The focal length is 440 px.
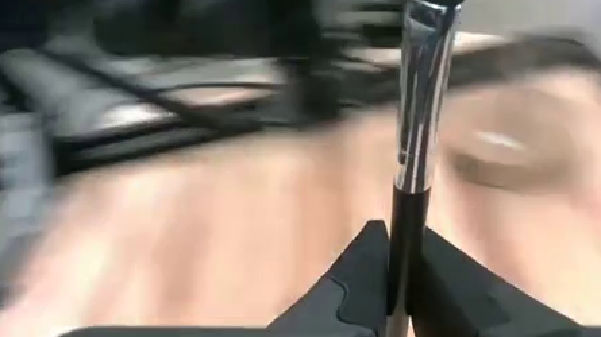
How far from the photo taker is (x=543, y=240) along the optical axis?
0.363 metres

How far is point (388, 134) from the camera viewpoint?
0.538 meters

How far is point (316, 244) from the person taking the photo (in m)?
0.438

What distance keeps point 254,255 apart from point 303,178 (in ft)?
0.373

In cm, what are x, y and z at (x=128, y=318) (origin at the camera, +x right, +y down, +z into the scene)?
(-15.9, 14.1, 43.4)

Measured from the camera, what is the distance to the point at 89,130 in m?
0.701

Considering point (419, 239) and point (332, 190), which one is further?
point (332, 190)

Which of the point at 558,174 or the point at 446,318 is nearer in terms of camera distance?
the point at 446,318

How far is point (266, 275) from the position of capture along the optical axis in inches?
16.79

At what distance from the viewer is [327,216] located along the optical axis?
462 millimetres

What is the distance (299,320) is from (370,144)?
18.92 inches

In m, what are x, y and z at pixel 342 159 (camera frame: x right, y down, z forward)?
(0.051, -0.011, 0.526)

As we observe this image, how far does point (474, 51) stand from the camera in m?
0.597

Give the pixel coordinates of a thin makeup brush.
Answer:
(420, 93)

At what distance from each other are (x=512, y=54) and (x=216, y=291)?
478 mm

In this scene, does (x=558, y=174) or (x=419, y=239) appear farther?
(x=558, y=174)

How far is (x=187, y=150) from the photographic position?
0.637 m

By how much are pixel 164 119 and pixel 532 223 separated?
0.532 meters
